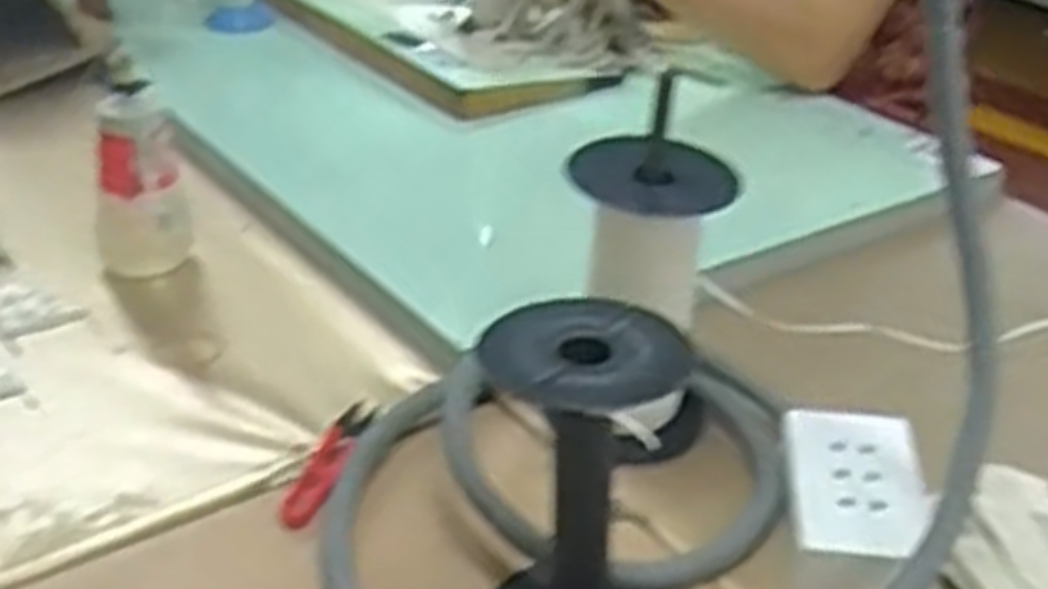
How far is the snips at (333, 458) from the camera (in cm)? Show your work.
Edges: (364, 401), (287, 529)
Physical size ≈ 8.5 cm
Size in the image = √((364 - 287)² + (529 - 401)²) = 149 px
Focal length ≈ 1360 px
Depth = focal length × physical size / size in the image = 1360 × 8.5 / 149 = 77.6 cm
